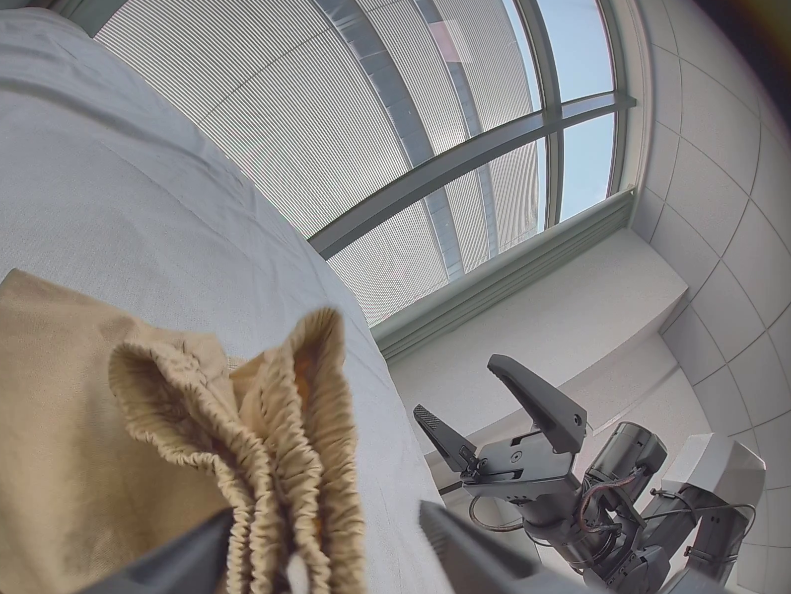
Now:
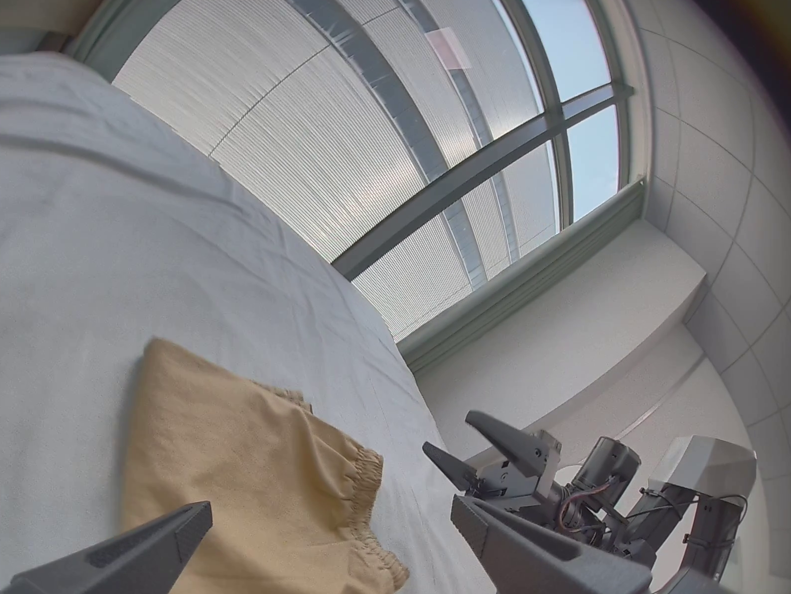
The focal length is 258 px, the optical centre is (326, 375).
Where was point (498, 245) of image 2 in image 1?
[479, 238]
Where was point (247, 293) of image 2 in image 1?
[195, 245]
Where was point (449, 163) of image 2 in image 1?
[436, 151]
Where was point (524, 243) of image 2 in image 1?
[505, 239]
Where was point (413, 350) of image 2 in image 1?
[385, 337]
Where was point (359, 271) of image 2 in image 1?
[334, 252]
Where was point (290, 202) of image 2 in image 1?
[267, 171]
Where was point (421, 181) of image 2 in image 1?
[406, 166]
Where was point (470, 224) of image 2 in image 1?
[451, 214]
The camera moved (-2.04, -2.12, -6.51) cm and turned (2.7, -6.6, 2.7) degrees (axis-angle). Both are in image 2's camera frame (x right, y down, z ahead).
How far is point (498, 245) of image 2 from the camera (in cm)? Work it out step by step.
Match in image 1: (479, 238)
Lens distortion: too large to triangulate
Depth by eye: about 134.8 cm
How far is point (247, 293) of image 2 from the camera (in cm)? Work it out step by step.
Match in image 1: (195, 245)
Lens distortion: too large to triangulate
Depth by eye: about 39.3 cm
